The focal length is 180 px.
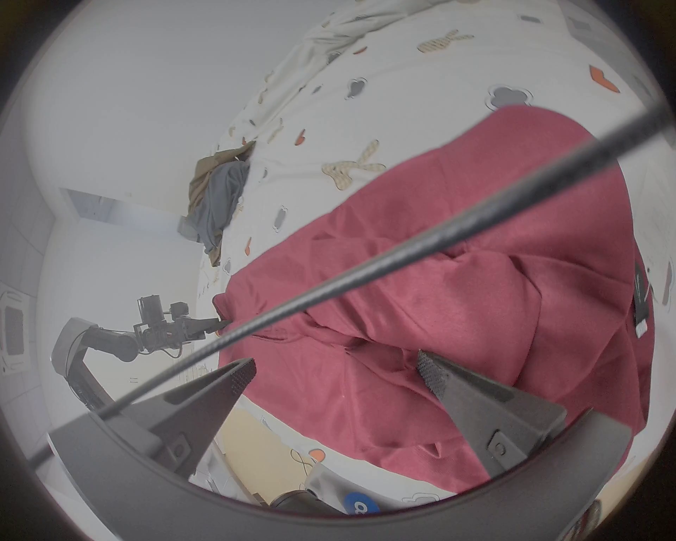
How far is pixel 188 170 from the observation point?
115.3 centimetres

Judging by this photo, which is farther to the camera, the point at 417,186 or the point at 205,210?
the point at 205,210

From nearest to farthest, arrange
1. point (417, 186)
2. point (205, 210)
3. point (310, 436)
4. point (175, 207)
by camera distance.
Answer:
point (417, 186) → point (310, 436) → point (205, 210) → point (175, 207)

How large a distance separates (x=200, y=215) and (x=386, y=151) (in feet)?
2.07

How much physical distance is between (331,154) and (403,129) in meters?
0.11

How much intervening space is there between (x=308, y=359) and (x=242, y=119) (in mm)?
1020

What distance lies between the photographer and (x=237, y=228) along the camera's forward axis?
18.71 inches

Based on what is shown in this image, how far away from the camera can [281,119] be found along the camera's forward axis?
435 mm

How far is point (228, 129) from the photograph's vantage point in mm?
783

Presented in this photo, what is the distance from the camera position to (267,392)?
219 millimetres

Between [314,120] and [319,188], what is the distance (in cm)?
18.6

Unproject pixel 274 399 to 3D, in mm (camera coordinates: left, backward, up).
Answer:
(84, -206, -171)

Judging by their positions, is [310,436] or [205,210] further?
[205,210]

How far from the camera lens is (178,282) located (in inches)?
85.29

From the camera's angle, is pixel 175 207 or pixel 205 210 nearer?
pixel 205 210

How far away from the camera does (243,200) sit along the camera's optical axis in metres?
0.49

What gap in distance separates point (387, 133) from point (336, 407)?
0.28 m

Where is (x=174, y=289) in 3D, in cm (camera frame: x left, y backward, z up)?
(237.2, -209.3, -26.7)

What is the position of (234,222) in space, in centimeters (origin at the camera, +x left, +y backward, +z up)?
(32.3, -51.5, 15.1)

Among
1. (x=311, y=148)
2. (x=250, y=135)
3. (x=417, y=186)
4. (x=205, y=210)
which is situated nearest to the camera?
(x=417, y=186)

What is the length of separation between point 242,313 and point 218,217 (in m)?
0.40

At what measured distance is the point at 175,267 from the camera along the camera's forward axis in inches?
86.21

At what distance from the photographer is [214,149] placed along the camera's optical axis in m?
0.90
